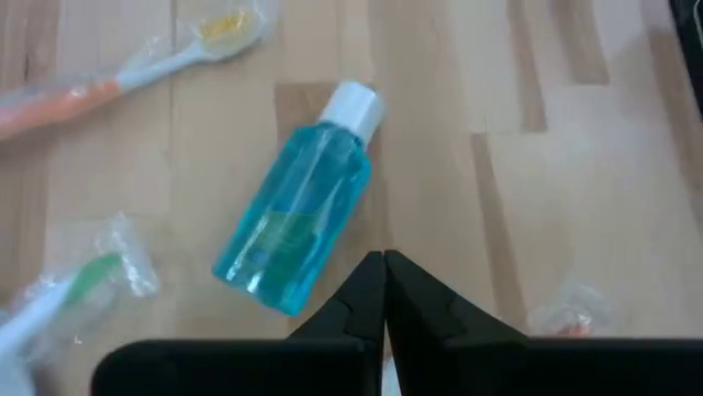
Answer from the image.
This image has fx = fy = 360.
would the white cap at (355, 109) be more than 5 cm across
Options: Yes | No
No
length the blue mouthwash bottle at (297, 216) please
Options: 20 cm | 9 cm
9 cm
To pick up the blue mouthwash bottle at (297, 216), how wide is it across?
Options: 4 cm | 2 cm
4 cm
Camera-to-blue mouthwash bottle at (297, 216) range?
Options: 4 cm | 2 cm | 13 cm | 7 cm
13 cm
